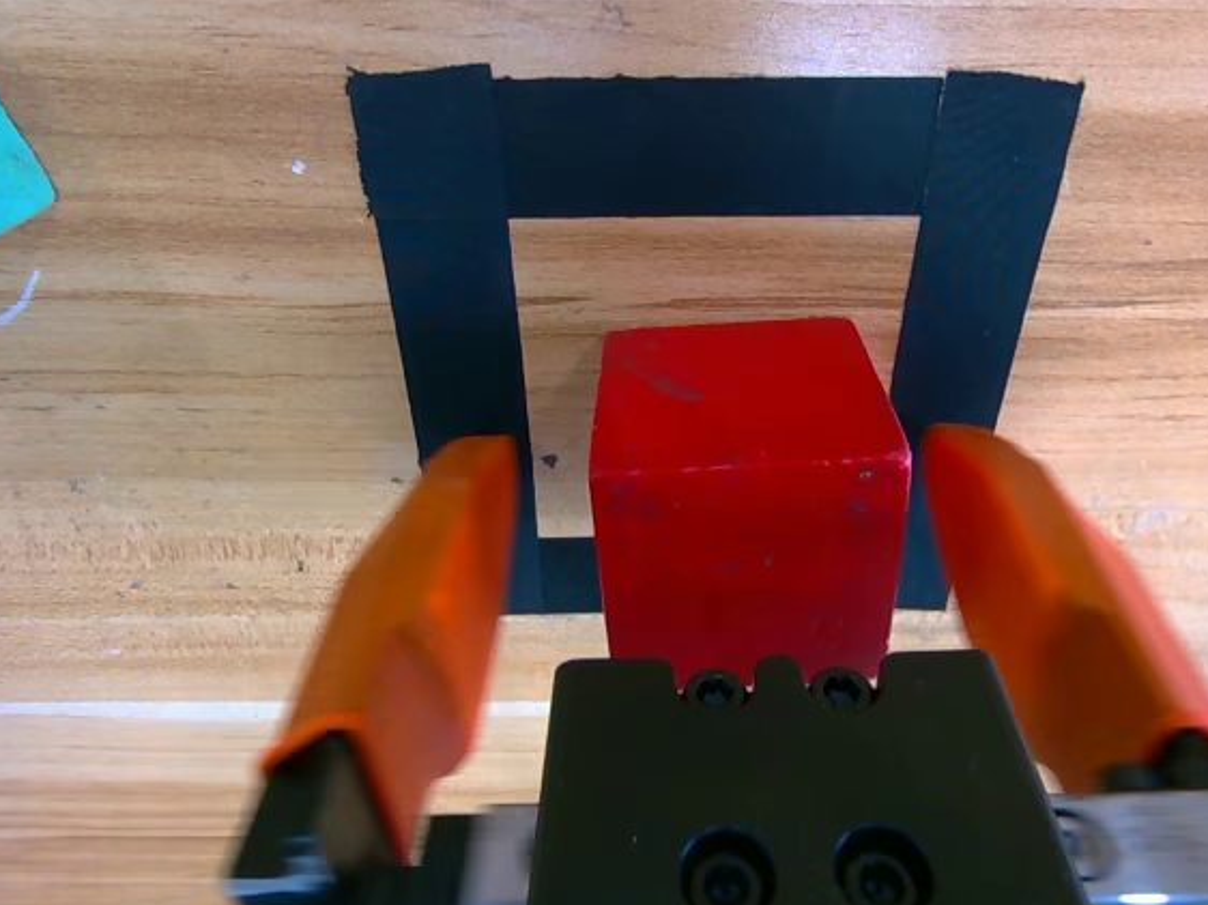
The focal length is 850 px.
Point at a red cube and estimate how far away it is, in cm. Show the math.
Position in the image: (749, 456)
Edges: (595, 509), (908, 493)
Span in pixels = sqrt((908 - 595)^2 + (509 - 493)^2) = 313 px
Physical span ≈ 4.1 cm
Distance = focal length * physical span / span in pixels = 850 * 4.1 / 313 = 11.1 cm
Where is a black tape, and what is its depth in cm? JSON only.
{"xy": [467, 151], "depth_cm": 12.2}
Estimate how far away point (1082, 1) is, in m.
0.11
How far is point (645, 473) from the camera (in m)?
0.11
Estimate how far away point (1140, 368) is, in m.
0.14
